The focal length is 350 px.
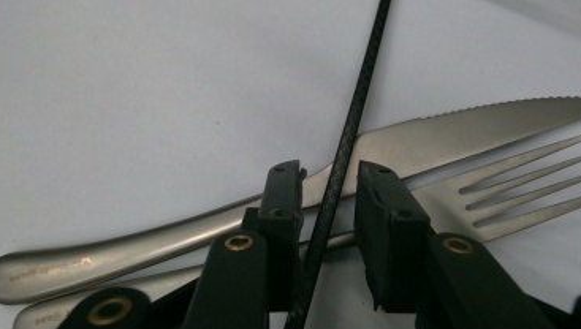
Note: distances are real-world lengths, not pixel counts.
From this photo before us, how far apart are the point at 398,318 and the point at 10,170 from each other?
0.159 meters

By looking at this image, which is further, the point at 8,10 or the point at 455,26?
the point at 8,10

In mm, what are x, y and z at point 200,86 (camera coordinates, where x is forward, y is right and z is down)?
(144, -38, -33)

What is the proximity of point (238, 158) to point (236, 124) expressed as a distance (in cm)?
1.5

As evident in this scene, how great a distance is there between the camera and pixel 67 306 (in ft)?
0.380

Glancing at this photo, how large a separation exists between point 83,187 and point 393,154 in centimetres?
11.9

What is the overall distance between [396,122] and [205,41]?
9.0cm

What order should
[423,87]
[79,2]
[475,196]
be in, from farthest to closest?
[79,2] → [423,87] → [475,196]

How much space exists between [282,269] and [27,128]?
0.138 metres

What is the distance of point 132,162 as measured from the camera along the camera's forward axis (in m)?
0.136

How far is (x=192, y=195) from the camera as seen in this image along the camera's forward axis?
12.8 centimetres

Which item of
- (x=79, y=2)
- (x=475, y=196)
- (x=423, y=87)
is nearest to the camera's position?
(x=475, y=196)

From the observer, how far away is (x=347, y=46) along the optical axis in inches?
5.60

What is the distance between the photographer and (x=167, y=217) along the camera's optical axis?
12.7cm

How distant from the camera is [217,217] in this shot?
0.123 meters

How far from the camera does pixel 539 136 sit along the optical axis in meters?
0.119

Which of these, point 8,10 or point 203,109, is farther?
point 8,10

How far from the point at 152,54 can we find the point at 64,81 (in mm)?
42

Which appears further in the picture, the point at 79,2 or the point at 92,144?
the point at 79,2

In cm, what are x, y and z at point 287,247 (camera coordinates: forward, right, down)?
(7.3, -0.1, 1.8)

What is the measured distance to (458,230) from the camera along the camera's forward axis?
0.108 metres

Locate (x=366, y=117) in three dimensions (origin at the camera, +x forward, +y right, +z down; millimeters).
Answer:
(131, 29, -18)

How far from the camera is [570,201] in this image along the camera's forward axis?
110 millimetres
